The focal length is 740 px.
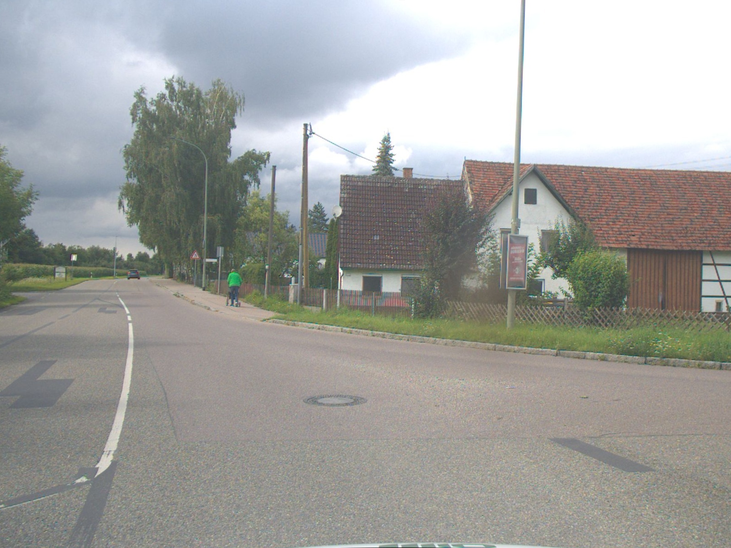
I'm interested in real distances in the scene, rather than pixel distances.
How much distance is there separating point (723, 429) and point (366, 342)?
9757 millimetres

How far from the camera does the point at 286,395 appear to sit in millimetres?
9487

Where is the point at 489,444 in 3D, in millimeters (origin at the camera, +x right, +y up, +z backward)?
(1147, -1498, -6782)

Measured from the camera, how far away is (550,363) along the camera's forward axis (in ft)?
42.5

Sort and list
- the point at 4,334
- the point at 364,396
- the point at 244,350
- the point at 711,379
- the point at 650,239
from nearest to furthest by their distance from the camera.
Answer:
the point at 364,396 → the point at 711,379 → the point at 244,350 → the point at 4,334 → the point at 650,239

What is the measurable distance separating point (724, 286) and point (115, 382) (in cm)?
3805

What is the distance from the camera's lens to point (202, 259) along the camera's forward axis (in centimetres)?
6750

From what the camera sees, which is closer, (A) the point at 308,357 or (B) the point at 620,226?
(A) the point at 308,357

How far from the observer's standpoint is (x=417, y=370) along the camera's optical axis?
38.5 ft

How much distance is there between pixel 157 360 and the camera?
13242mm

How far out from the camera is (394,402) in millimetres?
8940

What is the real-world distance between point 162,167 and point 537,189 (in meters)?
37.8

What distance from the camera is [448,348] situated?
1535 centimetres

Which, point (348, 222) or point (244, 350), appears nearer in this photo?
point (244, 350)

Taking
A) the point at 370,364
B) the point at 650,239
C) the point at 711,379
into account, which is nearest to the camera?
the point at 711,379

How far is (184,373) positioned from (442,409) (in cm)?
475

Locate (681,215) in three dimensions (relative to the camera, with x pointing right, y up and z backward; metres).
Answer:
(18.11, 3.18, -41.53)

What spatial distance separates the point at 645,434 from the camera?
7155 mm

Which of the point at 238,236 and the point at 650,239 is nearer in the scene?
the point at 650,239

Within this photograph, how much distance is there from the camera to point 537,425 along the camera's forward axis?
762 centimetres

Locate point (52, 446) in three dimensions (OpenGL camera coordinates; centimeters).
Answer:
(-277, -146, -669)

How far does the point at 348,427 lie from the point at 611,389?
4.15m

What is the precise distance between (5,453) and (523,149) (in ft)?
44.9
